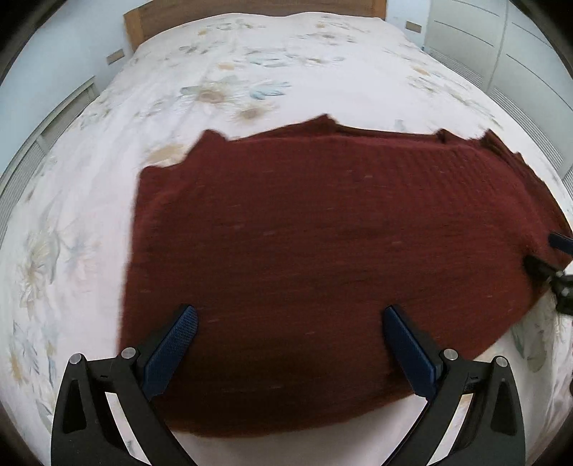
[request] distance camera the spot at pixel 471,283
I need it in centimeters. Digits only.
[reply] 12.4
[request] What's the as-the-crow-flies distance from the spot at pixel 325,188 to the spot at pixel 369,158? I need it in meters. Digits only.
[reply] 0.060
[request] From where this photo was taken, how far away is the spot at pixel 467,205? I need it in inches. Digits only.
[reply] 6.1
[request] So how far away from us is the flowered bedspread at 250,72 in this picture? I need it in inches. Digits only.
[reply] 13.4
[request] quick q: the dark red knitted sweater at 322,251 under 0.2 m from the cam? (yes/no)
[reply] yes
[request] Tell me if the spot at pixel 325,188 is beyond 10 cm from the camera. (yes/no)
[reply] yes
